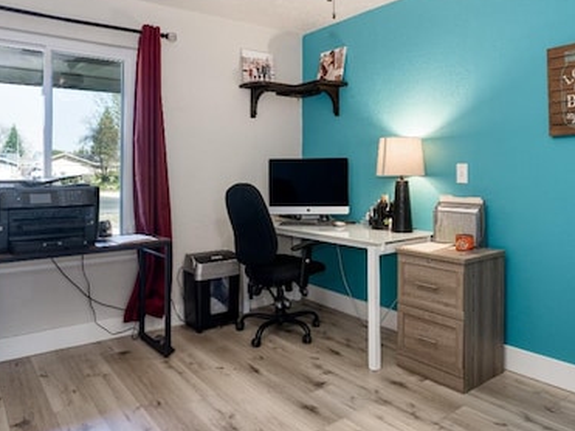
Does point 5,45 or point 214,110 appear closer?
point 5,45

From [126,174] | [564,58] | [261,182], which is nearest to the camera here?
[564,58]

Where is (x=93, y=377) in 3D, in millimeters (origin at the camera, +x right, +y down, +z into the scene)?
(-1100, 923, 2844)

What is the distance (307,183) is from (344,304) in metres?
1.06

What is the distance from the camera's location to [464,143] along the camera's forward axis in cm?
286

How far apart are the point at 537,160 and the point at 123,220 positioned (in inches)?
111

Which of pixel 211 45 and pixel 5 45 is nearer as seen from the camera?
pixel 5 45

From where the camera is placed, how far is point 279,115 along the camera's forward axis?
164 inches

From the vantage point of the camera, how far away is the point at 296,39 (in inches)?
165

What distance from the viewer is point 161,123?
11.2 feet

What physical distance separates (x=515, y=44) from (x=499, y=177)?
789 millimetres

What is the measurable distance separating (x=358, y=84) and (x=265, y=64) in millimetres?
875

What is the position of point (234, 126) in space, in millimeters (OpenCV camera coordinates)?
(-431, -760, 3905)

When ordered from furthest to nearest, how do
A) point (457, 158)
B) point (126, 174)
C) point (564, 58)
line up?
point (126, 174), point (457, 158), point (564, 58)

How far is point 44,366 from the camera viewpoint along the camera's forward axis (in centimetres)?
302

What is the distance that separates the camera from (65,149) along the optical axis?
3304mm

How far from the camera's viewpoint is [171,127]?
3.59 metres

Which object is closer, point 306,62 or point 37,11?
point 37,11

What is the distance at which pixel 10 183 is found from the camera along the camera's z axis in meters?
2.65

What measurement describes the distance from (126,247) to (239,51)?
6.37 feet

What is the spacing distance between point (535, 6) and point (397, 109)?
45.2 inches

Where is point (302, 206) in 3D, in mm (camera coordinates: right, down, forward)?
(136, -76, 3695)

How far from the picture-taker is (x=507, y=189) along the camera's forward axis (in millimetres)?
2645
